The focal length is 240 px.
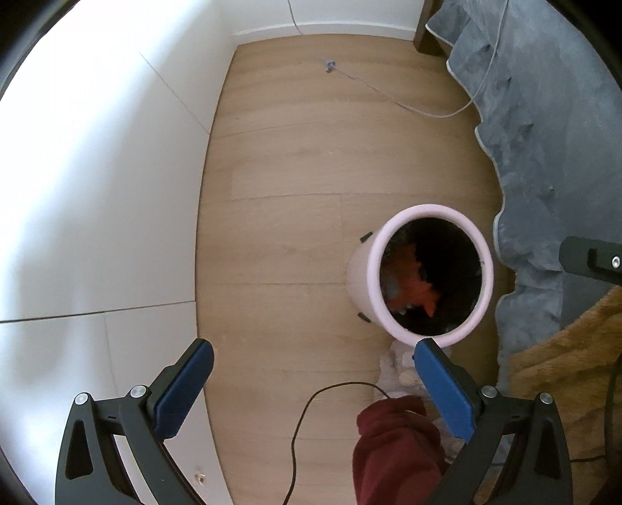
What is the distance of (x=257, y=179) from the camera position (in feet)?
1.665

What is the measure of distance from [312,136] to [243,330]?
468 mm

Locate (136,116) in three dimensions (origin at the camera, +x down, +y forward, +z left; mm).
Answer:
(-255, 253, 290)

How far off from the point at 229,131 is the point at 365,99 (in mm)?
363

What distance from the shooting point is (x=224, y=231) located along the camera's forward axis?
1.670ft

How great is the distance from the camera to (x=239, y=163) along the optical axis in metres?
0.513

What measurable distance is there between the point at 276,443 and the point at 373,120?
2.735ft

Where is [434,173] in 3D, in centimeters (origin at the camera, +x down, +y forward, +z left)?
(-22.7, 47.5, -28.3)

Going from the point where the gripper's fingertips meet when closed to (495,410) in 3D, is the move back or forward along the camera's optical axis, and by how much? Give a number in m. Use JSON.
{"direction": "back", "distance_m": 0.080}

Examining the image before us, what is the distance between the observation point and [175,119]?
362 millimetres

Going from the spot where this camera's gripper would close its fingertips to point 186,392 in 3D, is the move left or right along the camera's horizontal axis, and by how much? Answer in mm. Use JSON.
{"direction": "left", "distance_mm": 49}

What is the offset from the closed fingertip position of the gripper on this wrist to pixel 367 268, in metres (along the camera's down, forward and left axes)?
(-0.037, 0.132, -0.061)

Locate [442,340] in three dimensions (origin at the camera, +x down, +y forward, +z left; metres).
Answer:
(0.083, 0.247, -0.155)

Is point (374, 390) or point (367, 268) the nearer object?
point (367, 268)

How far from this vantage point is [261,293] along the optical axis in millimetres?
497

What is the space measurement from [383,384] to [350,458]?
0.248m

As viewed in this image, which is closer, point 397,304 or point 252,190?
point 397,304

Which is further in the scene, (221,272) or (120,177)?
(221,272)

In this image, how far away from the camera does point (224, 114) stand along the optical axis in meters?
0.525

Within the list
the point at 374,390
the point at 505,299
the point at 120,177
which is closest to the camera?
the point at 120,177

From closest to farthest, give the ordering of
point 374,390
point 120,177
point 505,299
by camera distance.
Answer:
1. point 120,177
2. point 505,299
3. point 374,390

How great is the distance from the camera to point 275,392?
48.7cm

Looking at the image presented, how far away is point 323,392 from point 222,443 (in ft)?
1.103

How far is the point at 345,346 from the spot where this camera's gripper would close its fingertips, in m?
0.376

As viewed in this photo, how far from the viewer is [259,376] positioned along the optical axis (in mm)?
491

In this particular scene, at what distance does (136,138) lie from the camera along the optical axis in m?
0.270

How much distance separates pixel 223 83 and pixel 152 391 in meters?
0.802
